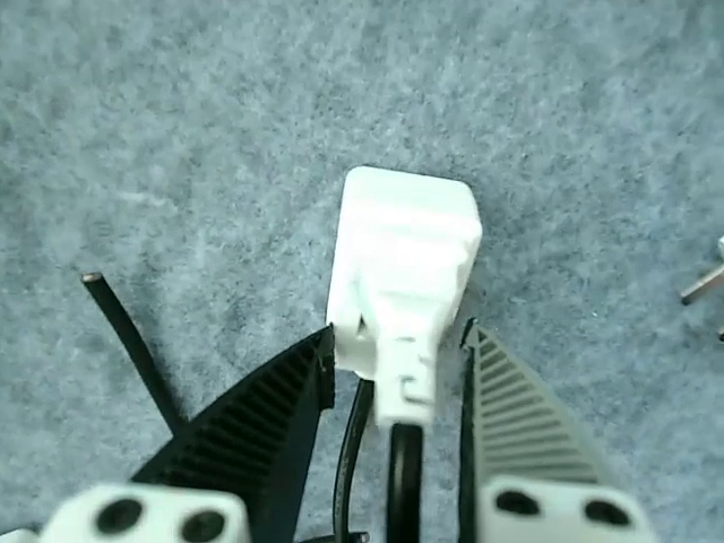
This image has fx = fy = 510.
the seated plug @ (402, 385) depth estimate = 0.109 m
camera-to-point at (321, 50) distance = 0.108 m
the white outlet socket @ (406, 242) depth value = 0.110 m
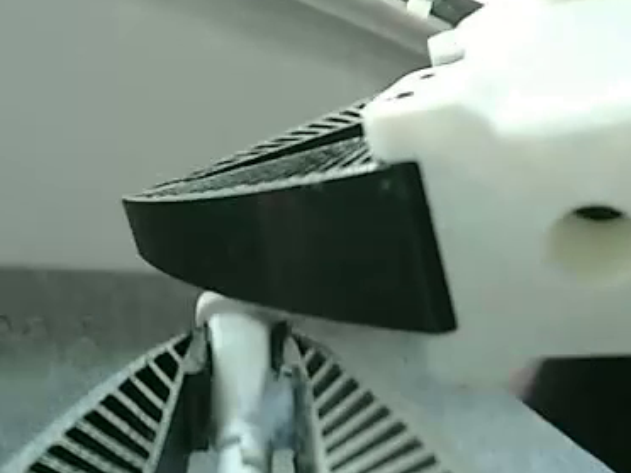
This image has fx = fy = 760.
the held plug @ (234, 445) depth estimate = 0.118 m
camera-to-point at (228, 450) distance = 0.118 m
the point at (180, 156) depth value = 0.552 m
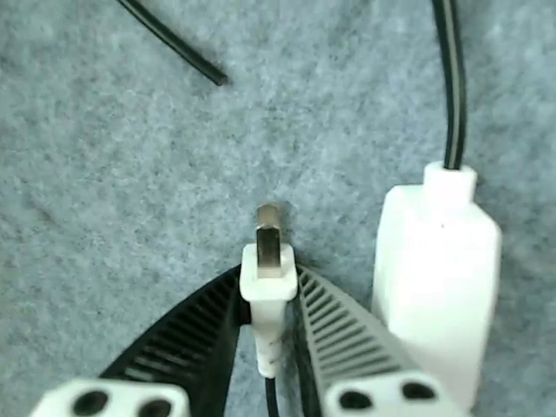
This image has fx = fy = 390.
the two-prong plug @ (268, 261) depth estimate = 0.104 m
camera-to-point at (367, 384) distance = 0.074 m
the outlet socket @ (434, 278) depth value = 0.079 m
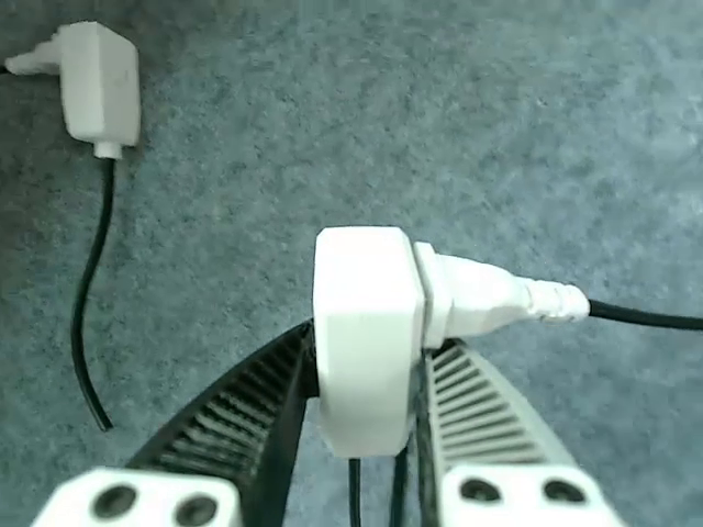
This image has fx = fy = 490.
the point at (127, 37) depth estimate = 0.242 m
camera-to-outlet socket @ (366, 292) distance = 0.107 m
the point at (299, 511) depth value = 0.230 m
